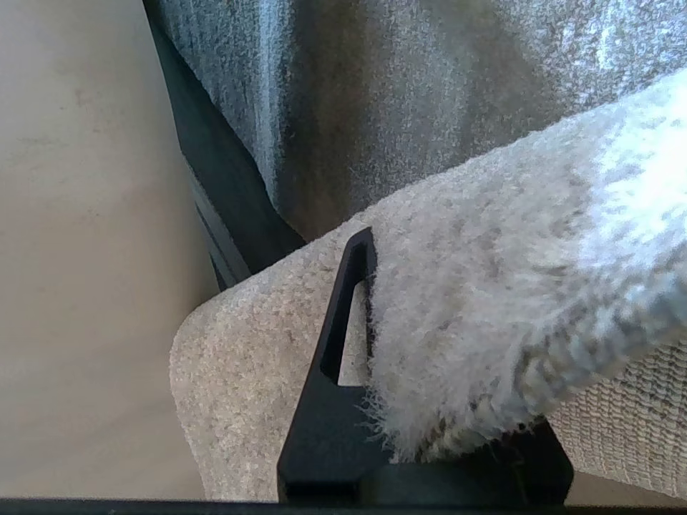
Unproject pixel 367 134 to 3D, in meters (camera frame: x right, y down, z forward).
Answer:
(0.015, -0.078, 0.293)

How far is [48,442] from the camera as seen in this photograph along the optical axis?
0.896 feet

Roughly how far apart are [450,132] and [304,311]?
12.6 centimetres

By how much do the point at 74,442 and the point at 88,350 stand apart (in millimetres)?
88

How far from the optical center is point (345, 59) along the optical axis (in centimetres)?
28.2

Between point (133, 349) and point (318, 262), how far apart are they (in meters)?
0.16

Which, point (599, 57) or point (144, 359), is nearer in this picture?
point (599, 57)

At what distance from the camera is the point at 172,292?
0.830 ft

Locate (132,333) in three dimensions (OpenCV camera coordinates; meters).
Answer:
(-0.113, 0.041, 0.252)

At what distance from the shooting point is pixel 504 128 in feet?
0.64

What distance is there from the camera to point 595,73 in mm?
153

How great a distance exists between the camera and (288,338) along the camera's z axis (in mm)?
162

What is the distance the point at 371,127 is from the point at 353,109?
0.068 feet

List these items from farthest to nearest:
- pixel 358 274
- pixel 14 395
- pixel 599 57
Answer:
pixel 14 395 → pixel 599 57 → pixel 358 274

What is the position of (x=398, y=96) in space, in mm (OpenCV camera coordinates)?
(30, -89, 252)

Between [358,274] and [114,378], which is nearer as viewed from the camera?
[358,274]

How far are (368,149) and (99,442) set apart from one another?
257 millimetres

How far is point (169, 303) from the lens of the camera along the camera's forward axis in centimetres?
25.4

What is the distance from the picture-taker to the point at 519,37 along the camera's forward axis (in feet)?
0.57

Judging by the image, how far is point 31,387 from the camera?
0.24 m

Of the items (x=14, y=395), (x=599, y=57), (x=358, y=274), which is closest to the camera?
(x=358, y=274)

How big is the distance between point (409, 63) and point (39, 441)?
0.965 ft
